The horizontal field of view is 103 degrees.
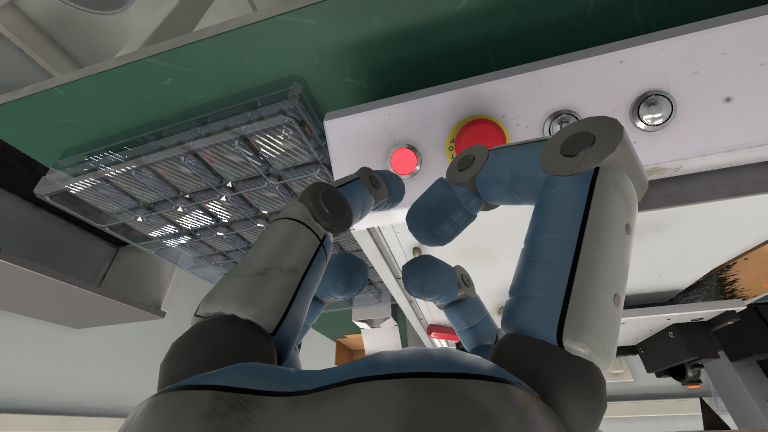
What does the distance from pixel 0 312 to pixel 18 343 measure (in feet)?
0.290

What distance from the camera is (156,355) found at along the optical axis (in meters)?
1.105

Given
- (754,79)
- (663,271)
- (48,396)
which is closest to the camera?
(754,79)

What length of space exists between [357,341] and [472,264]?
2.795 feet

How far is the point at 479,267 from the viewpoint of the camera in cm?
28.3

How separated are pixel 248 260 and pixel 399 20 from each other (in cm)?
24.1

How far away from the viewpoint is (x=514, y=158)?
70mm

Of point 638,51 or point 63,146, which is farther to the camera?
point 63,146

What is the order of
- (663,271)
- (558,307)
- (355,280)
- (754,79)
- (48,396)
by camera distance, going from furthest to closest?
(48,396), (663,271), (754,79), (355,280), (558,307)

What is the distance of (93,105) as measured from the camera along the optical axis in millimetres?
289

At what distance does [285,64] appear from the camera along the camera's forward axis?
26.2 centimetres

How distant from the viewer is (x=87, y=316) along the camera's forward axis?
0.784 m

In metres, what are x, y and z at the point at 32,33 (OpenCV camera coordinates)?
(-1.015, -0.527, 0.893)

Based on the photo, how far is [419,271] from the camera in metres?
0.104

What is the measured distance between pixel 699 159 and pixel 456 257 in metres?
0.162

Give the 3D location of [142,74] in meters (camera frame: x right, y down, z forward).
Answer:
(-0.208, -0.122, 0.266)

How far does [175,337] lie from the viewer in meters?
1.189

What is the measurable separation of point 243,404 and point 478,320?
0.309ft

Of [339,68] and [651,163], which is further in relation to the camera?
[339,68]

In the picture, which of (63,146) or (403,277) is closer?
(403,277)

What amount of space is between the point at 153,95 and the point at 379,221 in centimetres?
24.5

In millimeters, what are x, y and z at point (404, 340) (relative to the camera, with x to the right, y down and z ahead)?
(69, 419, 1042)

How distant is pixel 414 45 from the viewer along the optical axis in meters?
0.252
